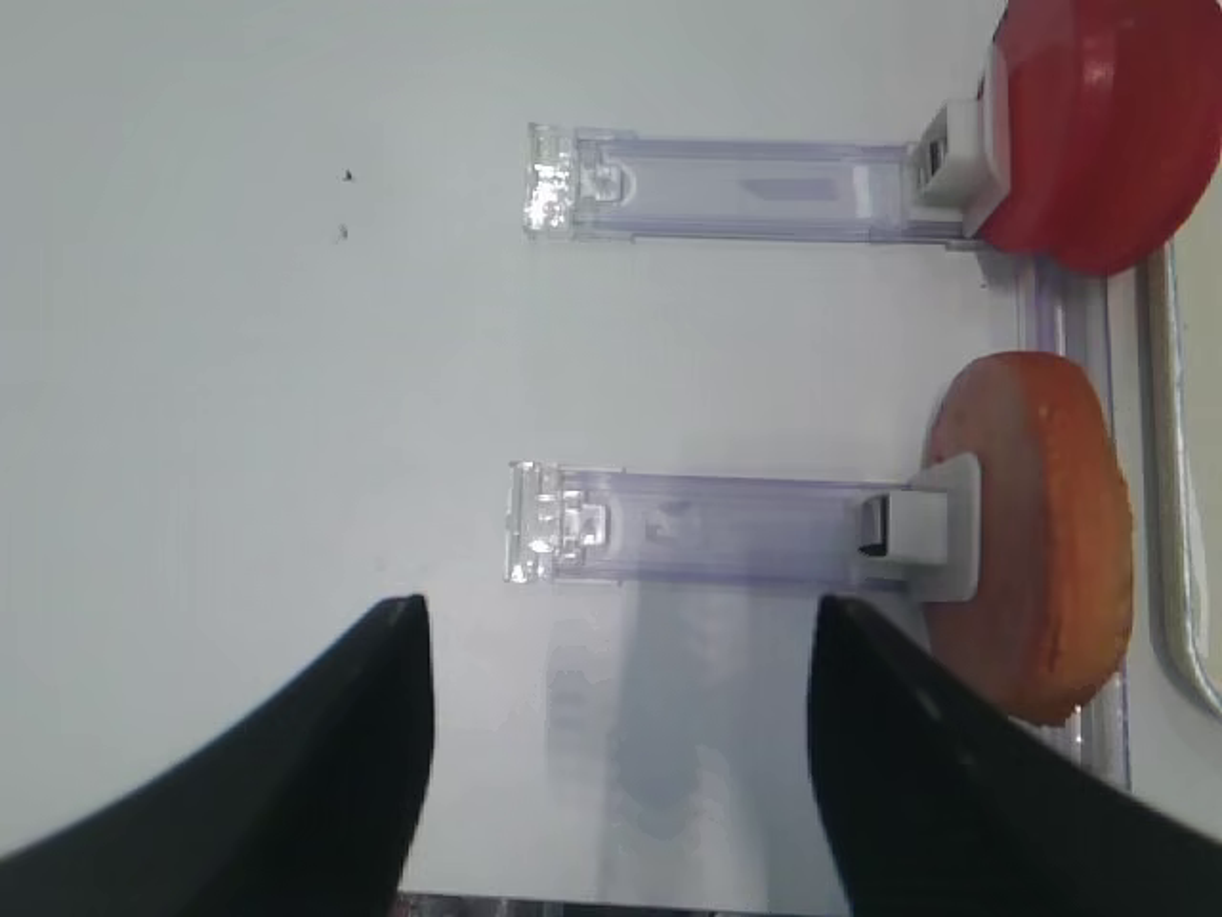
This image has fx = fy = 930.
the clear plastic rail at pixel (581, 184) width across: 34 mm.
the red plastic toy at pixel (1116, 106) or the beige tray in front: The red plastic toy.
